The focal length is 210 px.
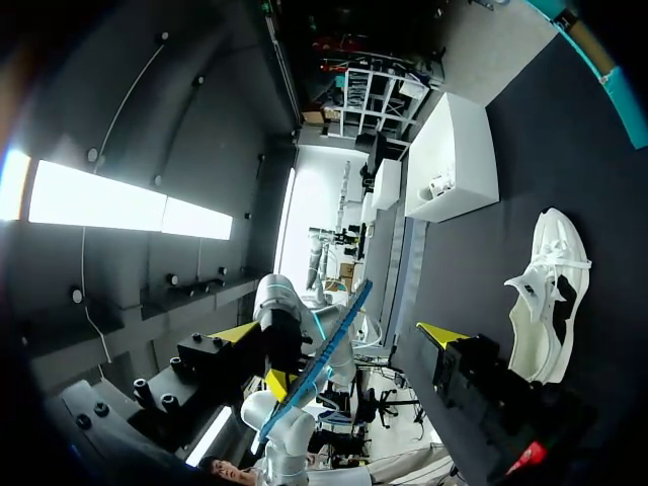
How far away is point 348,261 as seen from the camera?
465.0cm

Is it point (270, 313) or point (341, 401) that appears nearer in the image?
point (270, 313)

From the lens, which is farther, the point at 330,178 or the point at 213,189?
the point at 330,178

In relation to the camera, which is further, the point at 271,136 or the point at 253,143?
the point at 271,136

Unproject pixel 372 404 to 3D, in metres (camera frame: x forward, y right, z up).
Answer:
(1.553, 0.299, -1.421)

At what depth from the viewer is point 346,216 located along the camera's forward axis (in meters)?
4.450

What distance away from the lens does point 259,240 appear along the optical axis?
4.868 m

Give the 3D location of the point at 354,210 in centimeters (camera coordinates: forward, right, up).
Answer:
(443.8, 32.7, 82.6)

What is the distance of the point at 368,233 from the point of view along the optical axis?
106.46 inches

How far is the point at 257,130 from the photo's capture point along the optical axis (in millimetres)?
4082

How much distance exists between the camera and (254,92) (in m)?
3.020

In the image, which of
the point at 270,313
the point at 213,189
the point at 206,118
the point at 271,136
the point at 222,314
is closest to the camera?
the point at 270,313

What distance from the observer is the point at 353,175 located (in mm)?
4693

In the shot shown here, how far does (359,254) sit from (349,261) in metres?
0.688

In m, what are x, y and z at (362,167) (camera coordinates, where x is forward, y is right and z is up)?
(4.542, 0.533, 1.844)

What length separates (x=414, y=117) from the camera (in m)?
3.466

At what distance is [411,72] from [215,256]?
4478 millimetres

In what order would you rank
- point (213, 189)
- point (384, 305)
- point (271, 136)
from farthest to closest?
point (271, 136), point (213, 189), point (384, 305)

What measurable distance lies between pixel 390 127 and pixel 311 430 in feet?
17.376

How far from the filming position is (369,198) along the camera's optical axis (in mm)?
2460

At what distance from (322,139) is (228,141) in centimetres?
237.3

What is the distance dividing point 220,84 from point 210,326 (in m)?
4.335

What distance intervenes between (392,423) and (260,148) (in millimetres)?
6121
